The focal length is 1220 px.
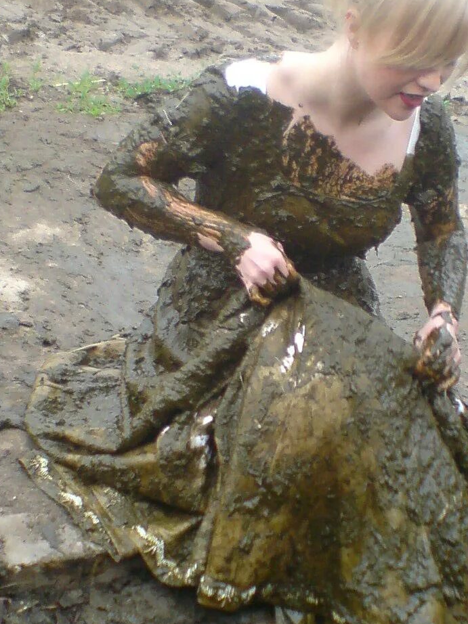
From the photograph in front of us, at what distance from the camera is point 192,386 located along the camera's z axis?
2.98 metres

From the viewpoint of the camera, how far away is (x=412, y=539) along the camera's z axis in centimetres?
276

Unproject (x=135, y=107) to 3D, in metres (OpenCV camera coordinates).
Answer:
(-0.49, -1.03, 6.25)

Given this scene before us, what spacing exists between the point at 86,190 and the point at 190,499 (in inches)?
100

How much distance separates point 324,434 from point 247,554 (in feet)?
1.13

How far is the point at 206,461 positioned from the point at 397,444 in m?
0.46

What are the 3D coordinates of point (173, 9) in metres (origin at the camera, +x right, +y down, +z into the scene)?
(-0.37, -1.87, 7.63)

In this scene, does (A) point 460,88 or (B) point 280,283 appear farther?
(A) point 460,88

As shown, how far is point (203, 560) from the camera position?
9.39ft

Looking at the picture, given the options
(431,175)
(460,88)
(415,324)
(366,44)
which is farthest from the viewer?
(460,88)

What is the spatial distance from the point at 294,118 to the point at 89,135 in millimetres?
3034

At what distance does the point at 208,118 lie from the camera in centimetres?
291

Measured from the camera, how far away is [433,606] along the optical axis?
273 cm

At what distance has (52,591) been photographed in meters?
2.95

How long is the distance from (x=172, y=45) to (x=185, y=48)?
0.27ft

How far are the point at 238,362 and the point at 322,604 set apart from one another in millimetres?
614

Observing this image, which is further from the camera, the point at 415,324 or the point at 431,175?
the point at 415,324

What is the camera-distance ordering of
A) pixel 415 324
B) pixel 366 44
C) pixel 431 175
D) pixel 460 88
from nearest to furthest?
pixel 366 44, pixel 431 175, pixel 415 324, pixel 460 88

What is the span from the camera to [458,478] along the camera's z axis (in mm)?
2896

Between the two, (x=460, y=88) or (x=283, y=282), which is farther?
(x=460, y=88)

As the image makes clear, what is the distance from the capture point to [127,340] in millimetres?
3515

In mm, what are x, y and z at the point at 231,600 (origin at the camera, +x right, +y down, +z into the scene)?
(-5, 680, 2838)

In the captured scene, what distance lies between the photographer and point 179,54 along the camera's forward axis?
7.15 meters
